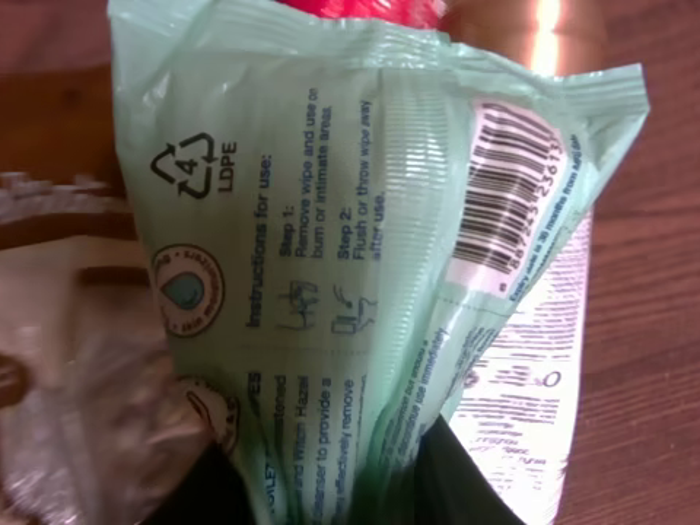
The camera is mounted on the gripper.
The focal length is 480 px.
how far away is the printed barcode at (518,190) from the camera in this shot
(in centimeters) Estimated at 8.7 cm.
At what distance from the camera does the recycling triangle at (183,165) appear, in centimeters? About 7.9 cm.
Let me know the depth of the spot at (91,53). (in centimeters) Looks like 16.6 cm.
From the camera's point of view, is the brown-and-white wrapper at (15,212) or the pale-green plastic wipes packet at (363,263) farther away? Farther: the brown-and-white wrapper
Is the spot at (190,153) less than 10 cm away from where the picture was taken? Yes
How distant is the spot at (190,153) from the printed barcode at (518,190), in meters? The distance is about 0.058 m.
